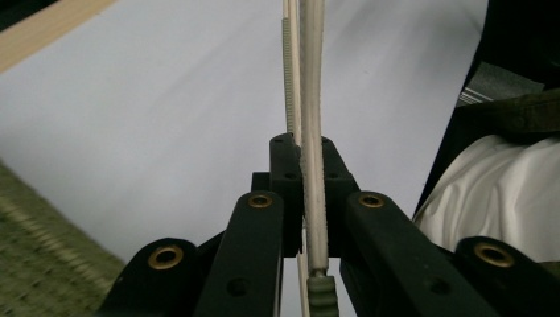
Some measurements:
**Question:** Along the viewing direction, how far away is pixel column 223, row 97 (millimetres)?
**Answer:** 349 millimetres

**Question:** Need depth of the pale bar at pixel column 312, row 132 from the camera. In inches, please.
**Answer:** 3 inches

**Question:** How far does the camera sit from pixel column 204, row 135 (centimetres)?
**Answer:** 32 centimetres

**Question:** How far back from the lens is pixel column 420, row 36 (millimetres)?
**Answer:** 431 millimetres

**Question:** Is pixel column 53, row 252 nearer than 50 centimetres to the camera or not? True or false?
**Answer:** true

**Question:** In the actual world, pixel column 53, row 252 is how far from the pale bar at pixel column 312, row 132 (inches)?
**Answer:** 11 inches

